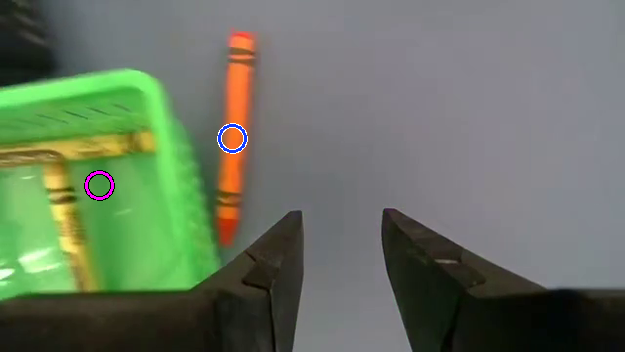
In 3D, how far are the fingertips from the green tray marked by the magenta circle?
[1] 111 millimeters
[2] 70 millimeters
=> [1] 111 millimeters
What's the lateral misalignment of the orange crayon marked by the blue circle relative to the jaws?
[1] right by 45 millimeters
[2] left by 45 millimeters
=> [2] left by 45 millimeters
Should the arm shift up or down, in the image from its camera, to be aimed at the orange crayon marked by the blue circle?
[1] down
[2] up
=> [2] up
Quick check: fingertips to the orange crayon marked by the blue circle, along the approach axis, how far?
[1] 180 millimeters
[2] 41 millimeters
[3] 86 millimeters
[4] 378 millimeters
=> [2] 41 millimeters
